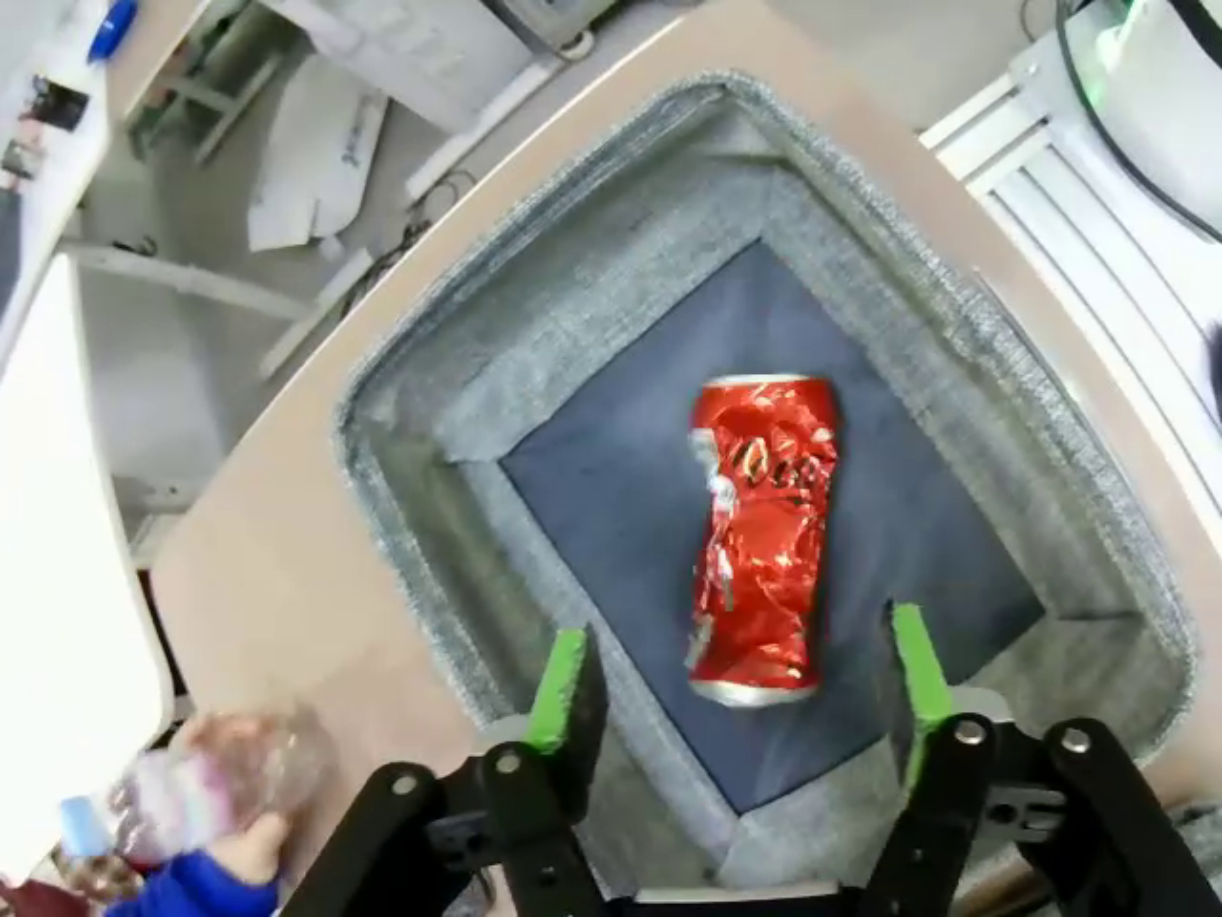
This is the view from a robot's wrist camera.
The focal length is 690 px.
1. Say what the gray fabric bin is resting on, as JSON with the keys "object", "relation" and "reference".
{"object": "gray fabric bin", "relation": "on", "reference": "table"}
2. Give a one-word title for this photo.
Gripper
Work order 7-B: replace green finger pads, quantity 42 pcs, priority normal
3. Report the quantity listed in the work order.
The work order lists a quantity of 42 pcs.
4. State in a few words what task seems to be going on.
picking up a crushed object
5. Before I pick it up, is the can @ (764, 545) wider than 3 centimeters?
Yes.
